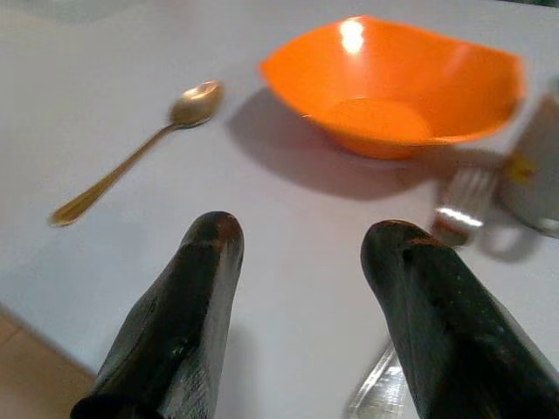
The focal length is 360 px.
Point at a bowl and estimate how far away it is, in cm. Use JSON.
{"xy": [392, 83], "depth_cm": 31.8}
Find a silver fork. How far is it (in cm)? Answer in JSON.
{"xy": [462, 208], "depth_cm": 22.9}
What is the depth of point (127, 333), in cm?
6.1
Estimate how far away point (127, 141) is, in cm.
28.6
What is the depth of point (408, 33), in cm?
31.5
